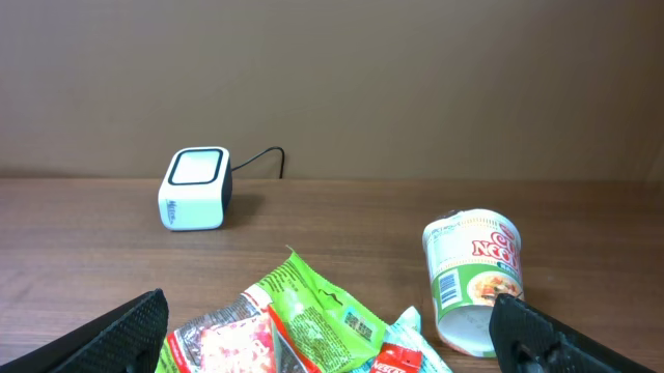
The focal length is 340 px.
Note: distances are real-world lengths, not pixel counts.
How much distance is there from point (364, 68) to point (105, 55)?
0.440 meters

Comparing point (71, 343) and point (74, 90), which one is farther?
point (74, 90)

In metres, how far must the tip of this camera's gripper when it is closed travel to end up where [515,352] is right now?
0.048

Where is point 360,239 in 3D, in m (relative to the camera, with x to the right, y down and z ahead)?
(0.042, 0.073, 0.453)

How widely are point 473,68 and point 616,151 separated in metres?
0.297

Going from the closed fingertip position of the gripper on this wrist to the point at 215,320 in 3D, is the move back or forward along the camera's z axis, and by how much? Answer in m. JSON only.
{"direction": "forward", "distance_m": 0.182}

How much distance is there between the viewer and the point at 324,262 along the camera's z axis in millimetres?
411

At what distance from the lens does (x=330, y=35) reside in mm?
527

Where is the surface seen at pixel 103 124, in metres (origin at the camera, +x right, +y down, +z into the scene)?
(-0.424, -0.114, 0.626)

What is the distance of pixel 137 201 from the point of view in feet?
1.872

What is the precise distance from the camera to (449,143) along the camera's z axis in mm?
591

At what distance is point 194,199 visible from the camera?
46.6cm

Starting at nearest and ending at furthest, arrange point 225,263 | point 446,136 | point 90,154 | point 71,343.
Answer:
1. point 71,343
2. point 225,263
3. point 446,136
4. point 90,154

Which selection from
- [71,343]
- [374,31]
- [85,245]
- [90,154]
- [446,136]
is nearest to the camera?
[71,343]

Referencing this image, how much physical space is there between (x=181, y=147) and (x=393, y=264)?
17.97 inches

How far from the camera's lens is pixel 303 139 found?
608mm

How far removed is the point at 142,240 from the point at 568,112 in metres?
0.688

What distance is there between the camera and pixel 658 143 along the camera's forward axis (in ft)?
1.843

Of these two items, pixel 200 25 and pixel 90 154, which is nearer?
pixel 200 25

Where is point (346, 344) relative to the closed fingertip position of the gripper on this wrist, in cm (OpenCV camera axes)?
(1.4, 9.1, 17.1)

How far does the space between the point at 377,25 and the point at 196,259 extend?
427 mm

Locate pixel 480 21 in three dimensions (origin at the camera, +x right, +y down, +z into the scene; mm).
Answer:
(228, -247, 502)

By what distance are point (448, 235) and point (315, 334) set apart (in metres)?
0.153

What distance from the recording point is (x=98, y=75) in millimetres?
584

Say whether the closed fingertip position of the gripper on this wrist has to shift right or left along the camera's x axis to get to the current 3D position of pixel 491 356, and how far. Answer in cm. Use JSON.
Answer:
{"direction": "right", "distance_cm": 14.1}

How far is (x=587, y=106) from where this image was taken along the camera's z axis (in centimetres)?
54.4

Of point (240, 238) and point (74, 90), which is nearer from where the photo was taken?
point (240, 238)
